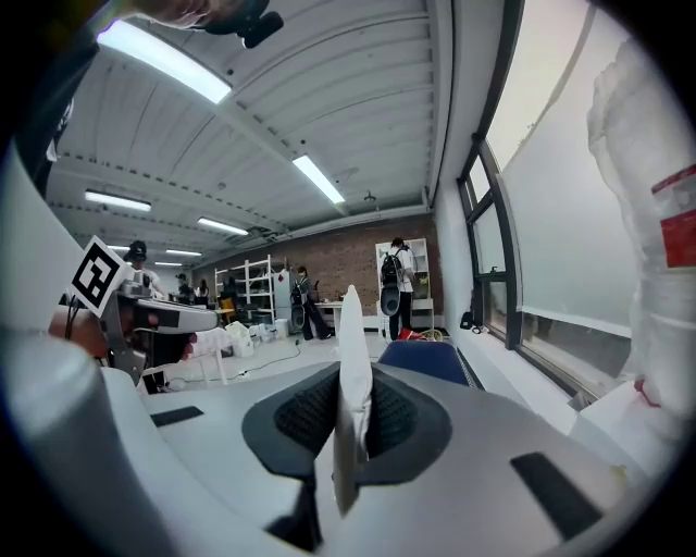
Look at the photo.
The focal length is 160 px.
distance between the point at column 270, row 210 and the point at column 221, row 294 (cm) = 285
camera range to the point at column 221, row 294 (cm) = 407
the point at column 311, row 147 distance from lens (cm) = 189
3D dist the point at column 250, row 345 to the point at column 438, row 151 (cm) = 433
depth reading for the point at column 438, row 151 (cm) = 179
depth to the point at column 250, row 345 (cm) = 260
